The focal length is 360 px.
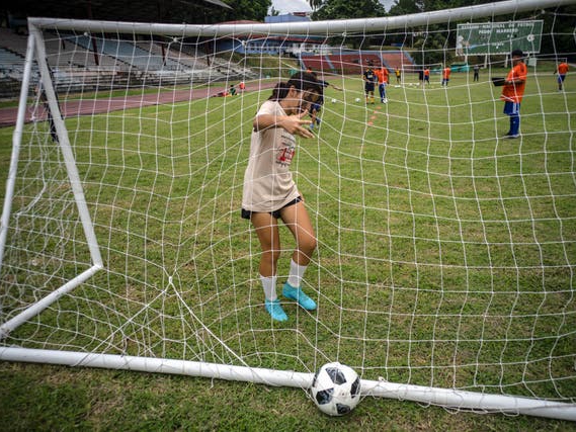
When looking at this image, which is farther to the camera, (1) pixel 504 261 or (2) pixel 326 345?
(1) pixel 504 261

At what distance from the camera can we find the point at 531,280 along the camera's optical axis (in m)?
3.08

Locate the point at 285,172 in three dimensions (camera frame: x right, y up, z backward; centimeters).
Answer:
(-1, 31, -260)

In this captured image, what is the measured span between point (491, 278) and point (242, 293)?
2.20 m

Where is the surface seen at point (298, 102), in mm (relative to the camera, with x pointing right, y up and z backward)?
(71, 776, -2470)

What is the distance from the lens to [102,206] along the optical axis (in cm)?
499

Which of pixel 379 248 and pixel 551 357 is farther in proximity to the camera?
pixel 379 248

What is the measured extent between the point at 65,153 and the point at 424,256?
132 inches

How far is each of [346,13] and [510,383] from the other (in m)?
67.6

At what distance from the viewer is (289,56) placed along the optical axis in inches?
147

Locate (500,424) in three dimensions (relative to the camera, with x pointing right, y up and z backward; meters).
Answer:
(1.16, -1.14, -1.93)

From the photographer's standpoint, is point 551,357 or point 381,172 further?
point 381,172

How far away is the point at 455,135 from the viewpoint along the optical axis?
27.5ft

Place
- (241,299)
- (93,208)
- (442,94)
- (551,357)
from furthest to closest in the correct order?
(442,94)
(93,208)
(241,299)
(551,357)

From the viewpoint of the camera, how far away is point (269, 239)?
8.37 ft

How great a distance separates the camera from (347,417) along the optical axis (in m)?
2.02

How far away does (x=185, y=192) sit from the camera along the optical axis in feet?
17.7

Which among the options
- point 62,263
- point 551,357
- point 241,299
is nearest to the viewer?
point 551,357

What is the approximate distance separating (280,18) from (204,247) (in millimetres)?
62301

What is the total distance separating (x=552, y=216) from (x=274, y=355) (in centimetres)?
380

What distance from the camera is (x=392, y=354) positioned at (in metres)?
2.42

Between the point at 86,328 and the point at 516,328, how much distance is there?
320 centimetres

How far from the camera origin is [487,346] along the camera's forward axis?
2439 millimetres
